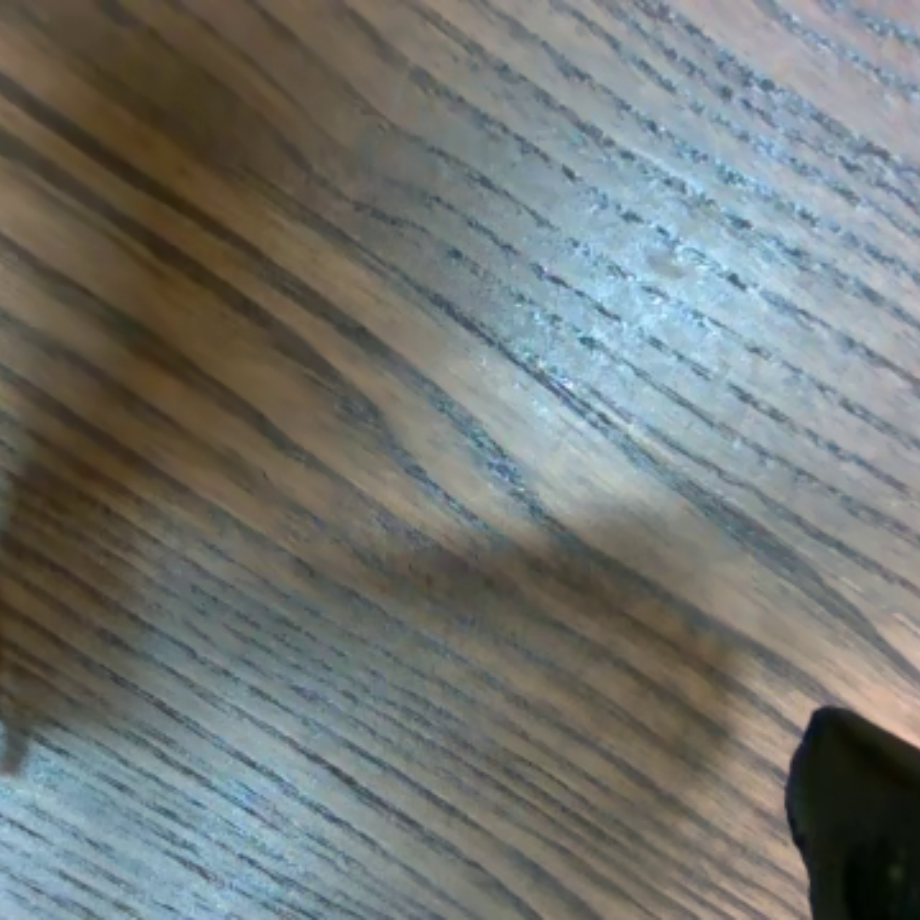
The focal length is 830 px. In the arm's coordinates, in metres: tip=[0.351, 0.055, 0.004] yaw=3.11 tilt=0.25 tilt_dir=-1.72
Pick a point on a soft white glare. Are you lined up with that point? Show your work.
Soft white glare: at (650, 282)
Spot straight below the gripper: (339, 718)
Error right in the image ≈ 0.033 m
Error up in the image ≈ 0.053 m
Image right, in the arm's axes = (cos(yaw), sin(yaw)) = (cos(3.11), sin(3.11)) = (-1.000, 0.032)
Image up, in the arm's axes = (-sin(yaw), cos(yaw)) = (-0.032, -1.000)
Move = error right × image right + error up × image up = 0.033 × (-1.000, 0.032) + 0.053 × (-0.032, -1.000) = (-0.035, -0.052) m
Target = tip + move = (0.351, 0.055) + (-0.035, -0.052) = (0.316, 0.003) m
Distance to move = √((-0.035)² + (-0.052)²) = 0.063 m
Lined up (within 0.02 m)? 0.063 ≥ 0.02, so no
